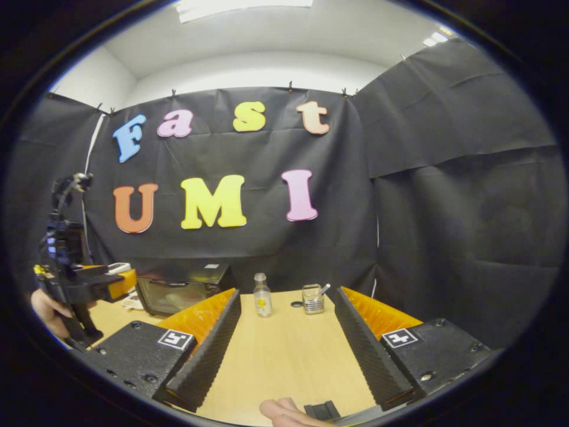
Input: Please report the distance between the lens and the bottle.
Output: Around 61.0 centimeters.
